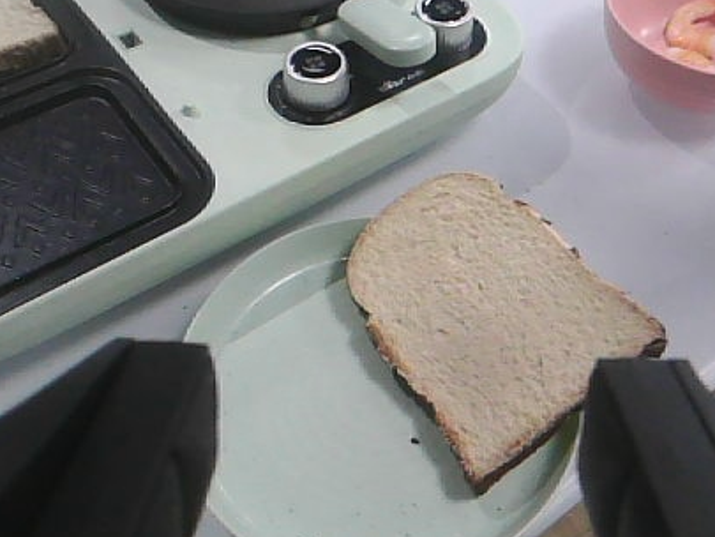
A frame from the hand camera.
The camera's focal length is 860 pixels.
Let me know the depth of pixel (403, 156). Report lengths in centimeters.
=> 50.4 cm
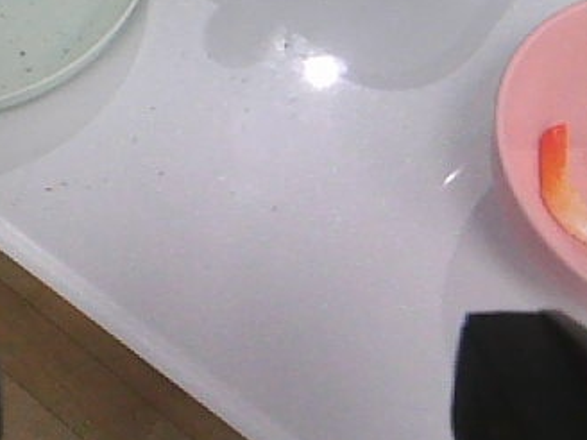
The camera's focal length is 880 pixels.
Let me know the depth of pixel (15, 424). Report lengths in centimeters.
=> 106.4 cm
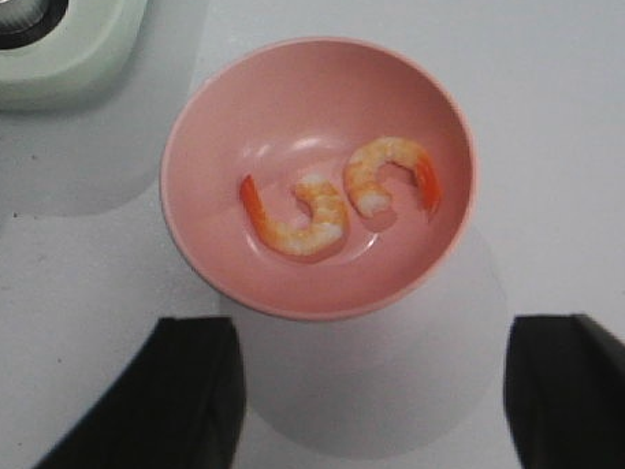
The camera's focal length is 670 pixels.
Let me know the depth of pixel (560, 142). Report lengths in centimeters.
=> 34.4 cm
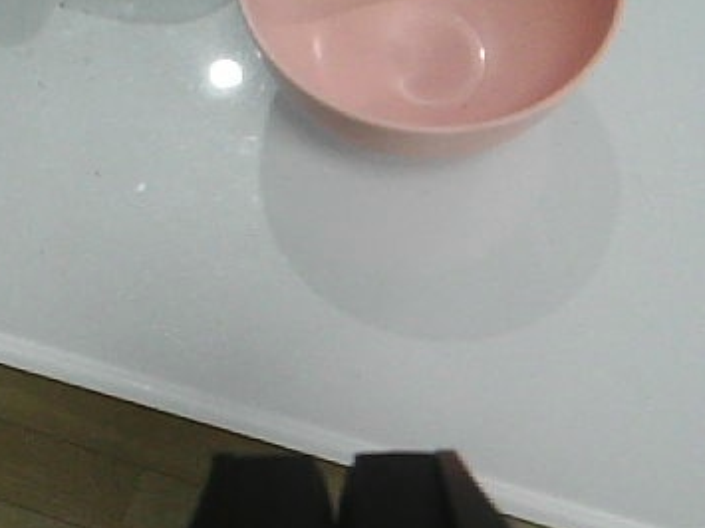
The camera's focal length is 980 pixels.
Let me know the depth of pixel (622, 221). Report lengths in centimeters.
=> 36.7 cm
